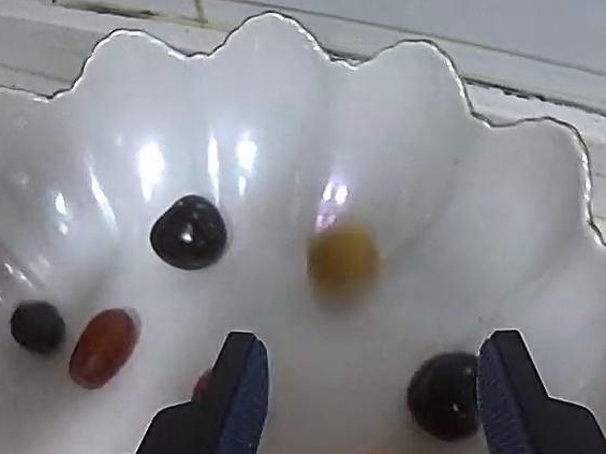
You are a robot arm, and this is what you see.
Query: If the camera stays put, does the blueberry need to go right or left to end up horizontally centred?
Result: right
Query: Relative to the blueberry seen at (39, 326), how far left/right, up/down and forward/back is the brown round fruit seen at (344, 260), using the camera's directions? Use centimetres. Positive means left and up and forward.
Result: -12, 3, 2
Query: Hey, can you tell me if the brown round fruit seen at (344, 260) is wider than 4 centimeters?
Result: Nope
Query: which direction does the blueberry need to be dragged to reach the white scalloped plate seen at (278, 37), right or left?
Result: right
Query: Which direction in the image, down or up, should the white scalloped plate seen at (278, 37) be moved toward the brown round fruit seen at (344, 260)?
Result: down
